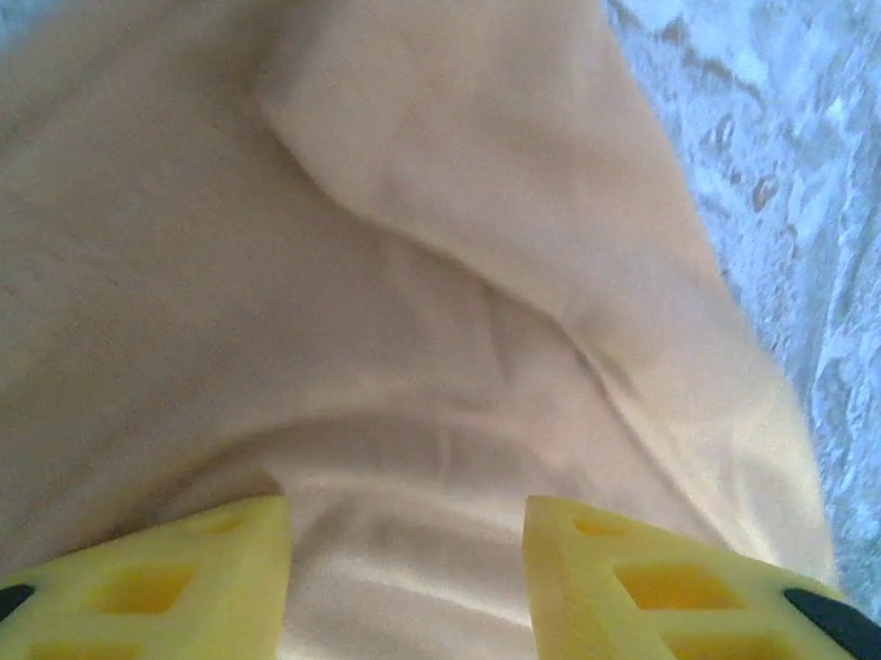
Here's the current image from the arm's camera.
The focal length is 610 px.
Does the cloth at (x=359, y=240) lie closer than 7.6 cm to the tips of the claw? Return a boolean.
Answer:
True
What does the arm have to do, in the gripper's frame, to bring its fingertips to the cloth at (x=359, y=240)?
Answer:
0.7 cm left, 4.2 cm up, 1.4 cm forward
